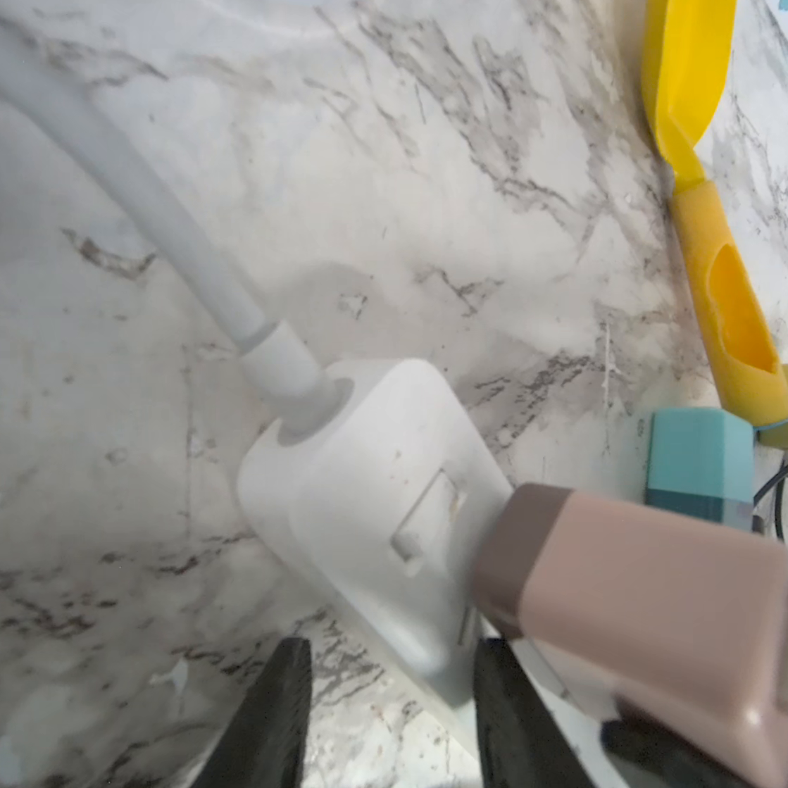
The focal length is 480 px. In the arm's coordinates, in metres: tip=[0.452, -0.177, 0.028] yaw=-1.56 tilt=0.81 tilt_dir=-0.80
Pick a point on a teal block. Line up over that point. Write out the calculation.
Teal block: pixel (699, 464)
Where the gripper would land: (384, 656)
Error right in the image ≈ 0.143 m
Error up in the image ≈ 0.027 m
Image right, in the arm's axes = (cos(yaw), sin(yaw)) = (cos(-1.56), sin(-1.56)) = (0.011, -1.000)
Image up, in the arm's axes = (-sin(yaw), cos(yaw)) = (1.000, 0.011)
Move = error right · image right + error up · image up = 0.143 · (0.011, -1.000) + 0.027 · (1.000, 0.011) = (0.029, -0.143) m
New position = tip + move = (0.452, -0.177) + (0.029, -0.143) = (0.481, -0.320) m
Length of the move = √(0.029² + (-0.143)²) = 0.146 m
Already lined up (within 0.02 m)? 0.146 ≥ 0.02, so no
